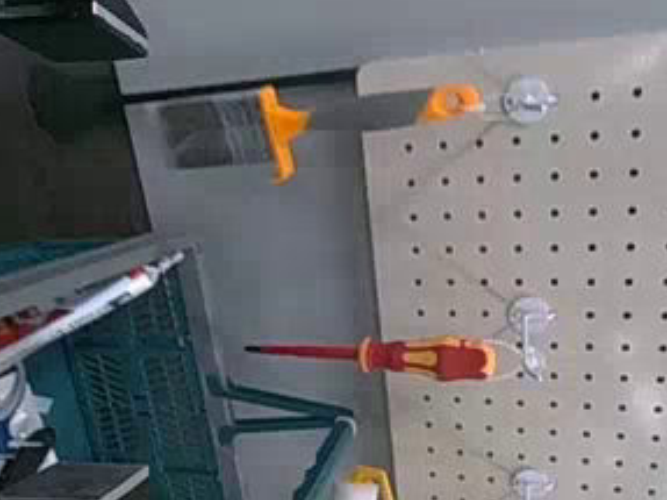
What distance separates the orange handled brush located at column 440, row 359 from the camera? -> 0.361 meters
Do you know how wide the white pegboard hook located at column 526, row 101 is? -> 0.035 meters
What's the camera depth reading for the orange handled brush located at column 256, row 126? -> 0.344 meters
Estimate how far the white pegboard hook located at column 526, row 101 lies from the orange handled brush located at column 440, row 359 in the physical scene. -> 0.203 meters
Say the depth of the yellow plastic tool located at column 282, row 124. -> 0.342 meters
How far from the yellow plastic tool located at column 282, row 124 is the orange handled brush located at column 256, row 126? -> 0.018 meters
